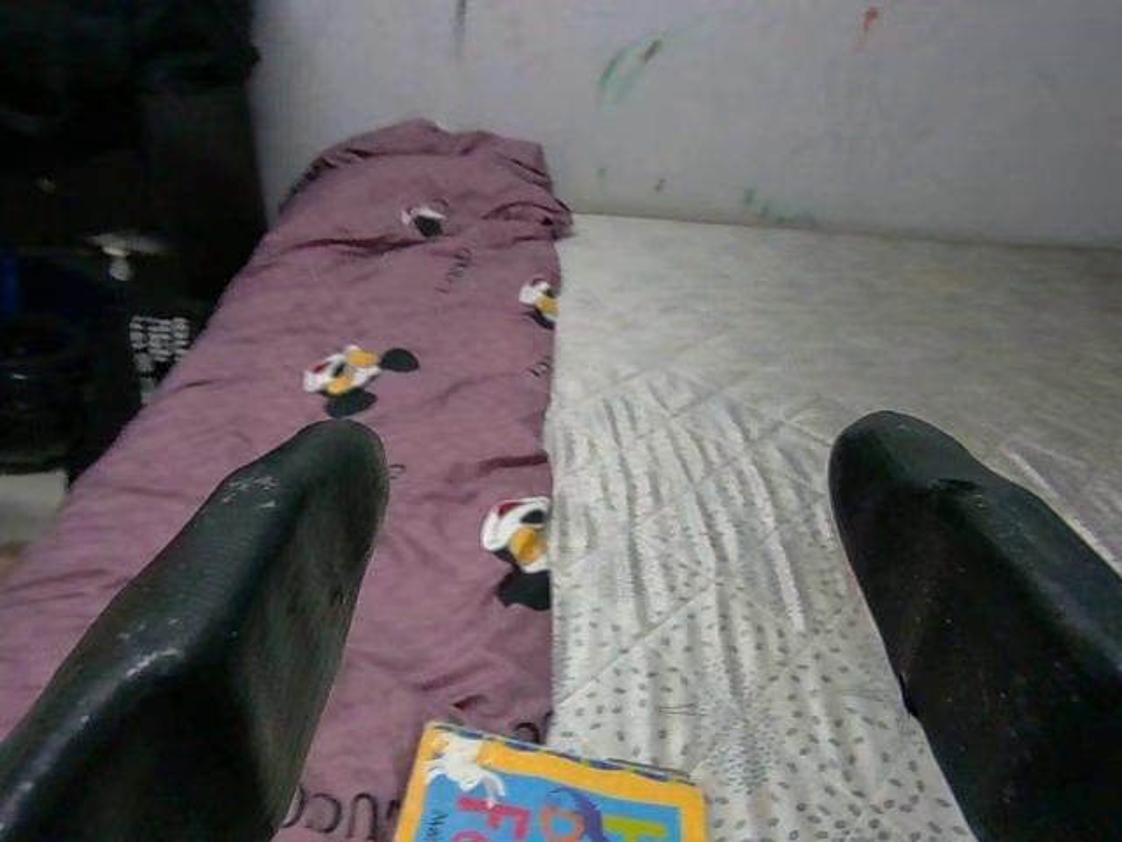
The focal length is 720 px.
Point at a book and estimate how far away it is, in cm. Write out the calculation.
Position in the image: (553, 799)
Opposite edges: (409, 783), (693, 783)
Size in pixels = 693 - 409 = 284 px
Real size ≈ 17.4 cm
Depth = focal length × real size / size in pixels = 720 × 17.4 / 284 = 44.1 cm
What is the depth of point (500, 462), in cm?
68.2
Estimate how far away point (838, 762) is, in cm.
48.1
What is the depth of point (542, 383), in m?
0.827
